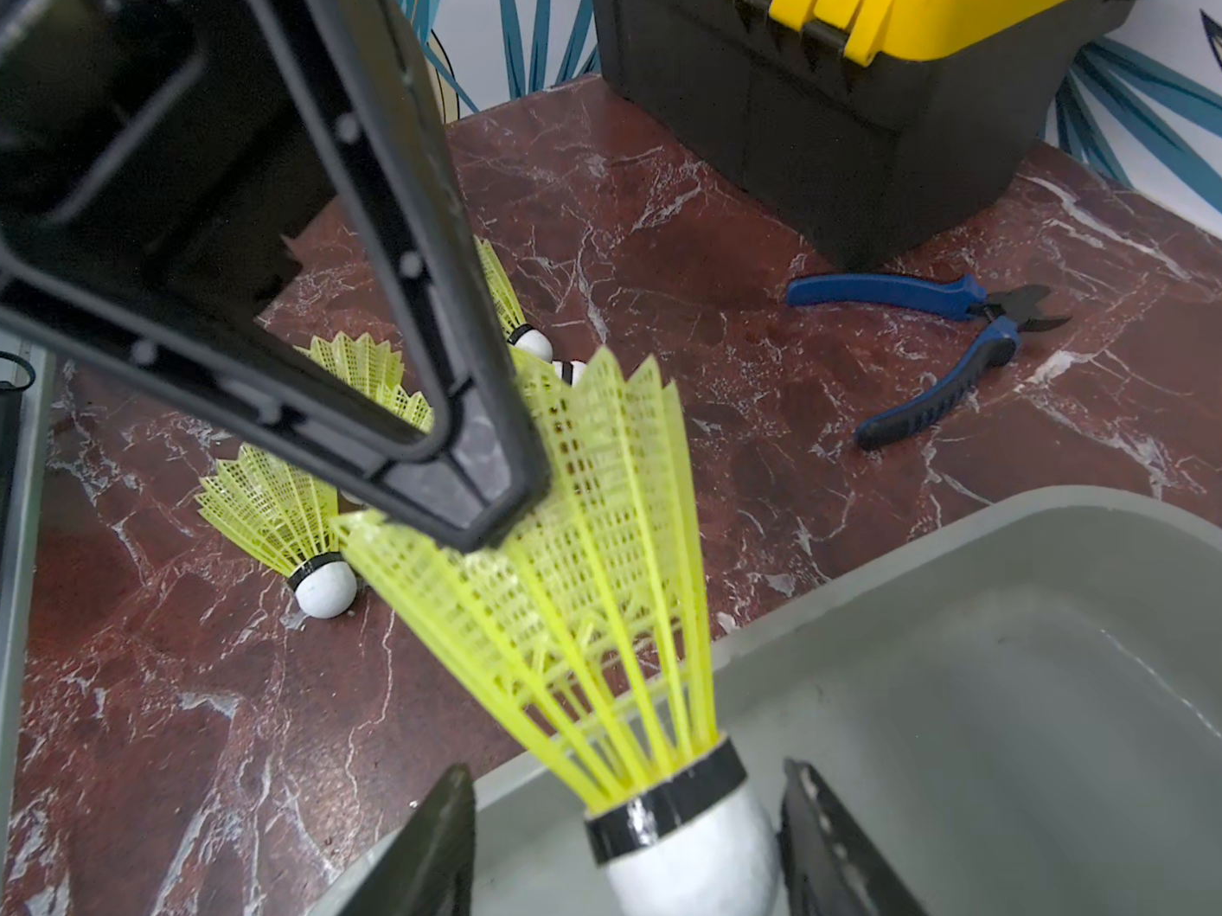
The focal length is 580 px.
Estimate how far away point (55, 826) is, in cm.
24.6
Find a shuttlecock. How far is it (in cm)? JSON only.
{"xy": [266, 502], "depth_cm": 27.0}
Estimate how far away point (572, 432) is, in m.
0.084
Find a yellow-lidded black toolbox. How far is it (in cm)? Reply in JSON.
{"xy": [860, 76], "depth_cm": 27.8}
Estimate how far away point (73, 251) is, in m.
0.073
